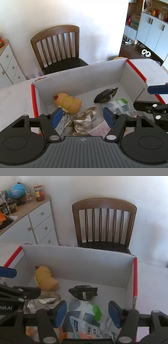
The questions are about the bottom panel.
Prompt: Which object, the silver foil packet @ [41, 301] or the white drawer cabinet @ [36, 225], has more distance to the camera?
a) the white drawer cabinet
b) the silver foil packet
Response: a

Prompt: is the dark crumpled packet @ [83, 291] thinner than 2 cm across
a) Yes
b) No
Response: b

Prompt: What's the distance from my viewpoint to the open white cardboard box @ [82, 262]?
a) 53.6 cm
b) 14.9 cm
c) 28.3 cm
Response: c

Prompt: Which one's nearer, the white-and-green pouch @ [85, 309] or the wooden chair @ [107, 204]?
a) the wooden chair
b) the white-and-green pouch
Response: b

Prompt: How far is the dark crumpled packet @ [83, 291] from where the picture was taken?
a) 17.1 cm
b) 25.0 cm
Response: b

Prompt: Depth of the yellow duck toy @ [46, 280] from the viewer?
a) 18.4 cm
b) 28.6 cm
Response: b

